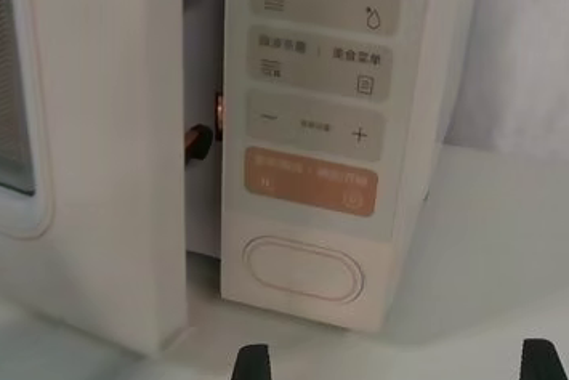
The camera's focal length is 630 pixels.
What's the camera depth reading for the button at (300,268)?
A) 7.0 centimetres B) 29.1 centimetres C) 14.3 centimetres D) 3.5 centimetres
B
How long is the button at (300,268) in actual size?
A) 3.3 centimetres B) 5.7 centimetres C) 9.8 centimetres D) 16.8 centimetres
B
